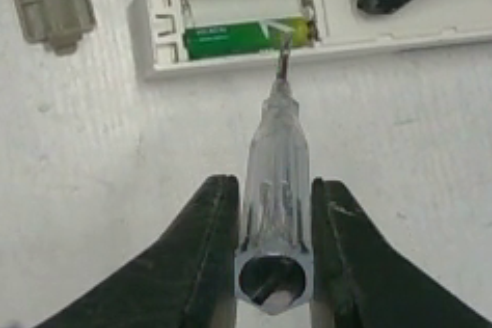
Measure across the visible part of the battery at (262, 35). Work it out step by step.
Actual size ≈ 4.3 cm
Edges: (186, 45), (311, 29)
Size in the image = sqrt((311 - 186)^2 + (45 - 29)^2) = 126 px
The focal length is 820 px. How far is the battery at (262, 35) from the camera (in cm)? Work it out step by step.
Depth = focal length * actual size / size in the image = 820 * 4.3 / 126 = 28.0 cm
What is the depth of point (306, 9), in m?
0.278
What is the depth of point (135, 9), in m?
0.276
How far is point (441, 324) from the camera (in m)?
0.082
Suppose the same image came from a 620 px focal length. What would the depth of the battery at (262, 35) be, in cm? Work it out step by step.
Depth = focal length * actual size / size in the image = 620 * 4.3 / 126 = 21.2 cm
